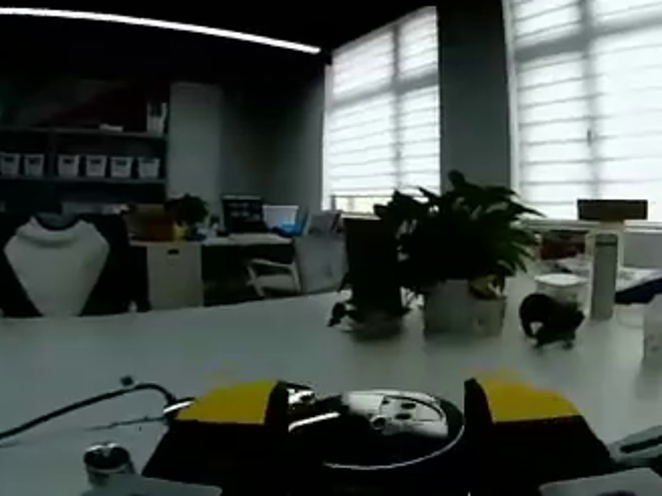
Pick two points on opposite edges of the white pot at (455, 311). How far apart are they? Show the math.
True span ≈ 18.2 cm
Opposite edges: (422, 306), (503, 309)
Apparent span = √((503 - 422)² + (309 - 306)²) = 81 px
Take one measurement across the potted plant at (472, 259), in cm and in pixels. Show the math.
True span ≈ 33.9 cm
Opposite edges: (447, 190), (499, 330)
Apparent span = √((499 - 447)² + (330 - 190)²) = 149 px
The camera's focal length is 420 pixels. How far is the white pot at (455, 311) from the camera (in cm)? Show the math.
Depth = focal length · true span / apparent span = 420 · 18.2 / 81 = 94.4 cm
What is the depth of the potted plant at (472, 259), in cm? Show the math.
Depth = focal length · true span / apparent span = 420 · 33.9 / 149 = 95.6 cm
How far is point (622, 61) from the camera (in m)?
2.039
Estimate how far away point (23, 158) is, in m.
3.479
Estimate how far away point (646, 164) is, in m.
1.958
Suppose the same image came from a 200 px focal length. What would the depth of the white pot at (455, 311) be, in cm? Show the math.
Depth = focal length · true span / apparent span = 200 · 18.2 / 81 = 44.9 cm
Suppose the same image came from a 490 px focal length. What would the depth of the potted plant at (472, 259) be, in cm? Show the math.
Depth = focal length · true span / apparent span = 490 · 33.9 / 149 = 111.5 cm
